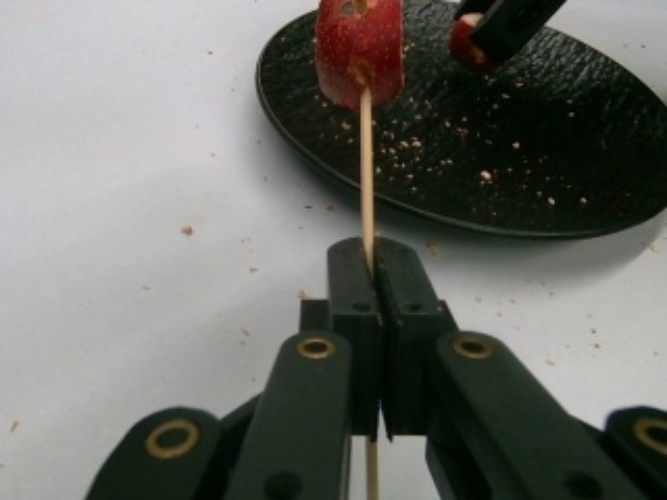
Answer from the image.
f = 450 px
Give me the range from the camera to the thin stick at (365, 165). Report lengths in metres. about 0.109m
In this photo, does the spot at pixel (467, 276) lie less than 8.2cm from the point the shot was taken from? no
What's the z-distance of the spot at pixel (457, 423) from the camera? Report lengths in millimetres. about 64mm
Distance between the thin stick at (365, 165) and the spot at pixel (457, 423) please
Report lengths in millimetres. about 64mm
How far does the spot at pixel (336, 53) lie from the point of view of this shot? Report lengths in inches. about 4.3in
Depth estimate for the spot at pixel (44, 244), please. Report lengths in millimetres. about 164mm
